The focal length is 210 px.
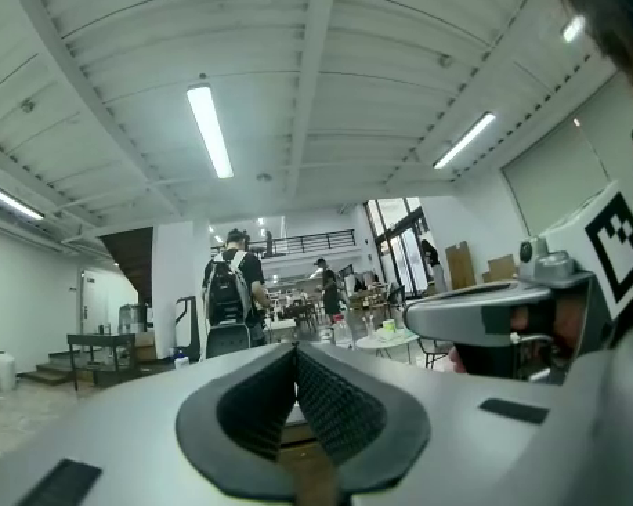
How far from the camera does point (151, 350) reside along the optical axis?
97.34 inches

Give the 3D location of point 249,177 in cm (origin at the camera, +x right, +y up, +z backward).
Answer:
(-94.5, 108.1, -275.1)

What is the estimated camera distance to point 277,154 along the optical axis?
7.892 ft

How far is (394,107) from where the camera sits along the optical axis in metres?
1.971

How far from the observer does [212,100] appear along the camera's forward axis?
3.907 feet

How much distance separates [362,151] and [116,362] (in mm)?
4411

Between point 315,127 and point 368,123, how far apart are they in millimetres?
633

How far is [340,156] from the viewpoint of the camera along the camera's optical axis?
2725 millimetres

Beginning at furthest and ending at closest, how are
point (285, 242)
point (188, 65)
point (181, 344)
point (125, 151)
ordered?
point (285, 242) → point (181, 344) → point (125, 151) → point (188, 65)

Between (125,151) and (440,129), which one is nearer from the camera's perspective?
(125,151)

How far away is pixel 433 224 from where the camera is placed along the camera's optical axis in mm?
5047

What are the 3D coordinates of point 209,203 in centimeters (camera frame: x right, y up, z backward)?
(-171.5, 79.1, -301.9)

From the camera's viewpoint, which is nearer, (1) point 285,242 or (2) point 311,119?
(2) point 311,119

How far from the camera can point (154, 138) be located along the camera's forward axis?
160.5 cm

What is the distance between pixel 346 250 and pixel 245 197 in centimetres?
349.9

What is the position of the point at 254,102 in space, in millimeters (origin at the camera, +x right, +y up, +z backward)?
(-546, 1400, -1611)

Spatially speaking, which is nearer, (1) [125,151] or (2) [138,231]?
(1) [125,151]

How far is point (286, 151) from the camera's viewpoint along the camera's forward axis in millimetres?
2401

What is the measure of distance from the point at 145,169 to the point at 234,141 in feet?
3.670

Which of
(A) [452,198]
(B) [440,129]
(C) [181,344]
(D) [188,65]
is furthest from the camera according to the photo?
(A) [452,198]

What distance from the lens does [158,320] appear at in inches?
102.61

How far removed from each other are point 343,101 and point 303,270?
4499 millimetres

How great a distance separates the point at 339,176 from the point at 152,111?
8.764ft
